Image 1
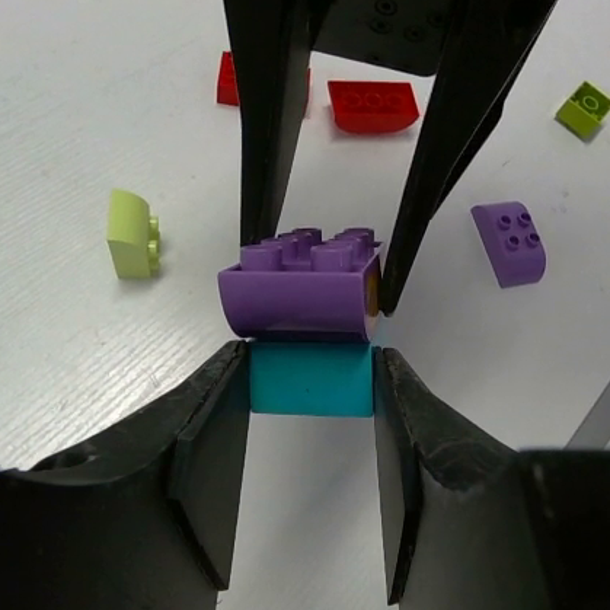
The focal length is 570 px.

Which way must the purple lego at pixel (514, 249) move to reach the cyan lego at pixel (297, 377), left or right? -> left
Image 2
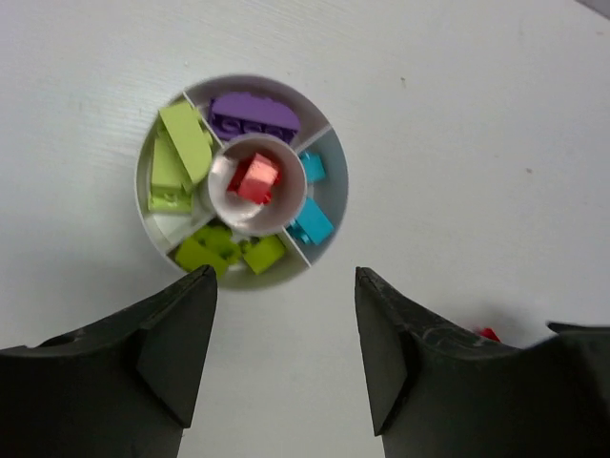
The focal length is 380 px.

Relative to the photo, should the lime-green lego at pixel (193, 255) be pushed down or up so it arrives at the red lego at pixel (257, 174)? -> up
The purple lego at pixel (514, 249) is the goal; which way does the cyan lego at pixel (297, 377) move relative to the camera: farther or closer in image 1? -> farther
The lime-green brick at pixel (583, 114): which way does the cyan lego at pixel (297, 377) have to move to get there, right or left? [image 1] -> right
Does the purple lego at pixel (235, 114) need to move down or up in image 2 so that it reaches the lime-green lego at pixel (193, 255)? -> down
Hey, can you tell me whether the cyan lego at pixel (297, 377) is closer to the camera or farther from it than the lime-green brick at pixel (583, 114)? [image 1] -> closer
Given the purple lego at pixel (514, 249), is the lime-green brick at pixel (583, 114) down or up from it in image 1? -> up
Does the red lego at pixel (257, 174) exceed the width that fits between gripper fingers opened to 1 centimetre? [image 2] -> yes
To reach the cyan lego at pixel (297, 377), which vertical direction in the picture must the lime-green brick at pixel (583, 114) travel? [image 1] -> down
